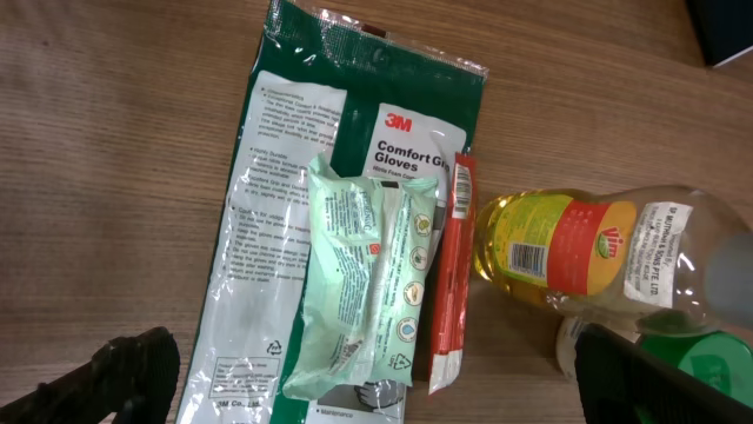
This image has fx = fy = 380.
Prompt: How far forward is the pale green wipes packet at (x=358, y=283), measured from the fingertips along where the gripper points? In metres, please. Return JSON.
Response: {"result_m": 0.086}

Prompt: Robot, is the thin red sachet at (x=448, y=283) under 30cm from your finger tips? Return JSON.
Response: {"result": true}

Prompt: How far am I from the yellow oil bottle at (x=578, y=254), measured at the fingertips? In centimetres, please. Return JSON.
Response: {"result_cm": 11.2}

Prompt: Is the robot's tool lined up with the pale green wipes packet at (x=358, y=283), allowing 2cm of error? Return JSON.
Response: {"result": false}

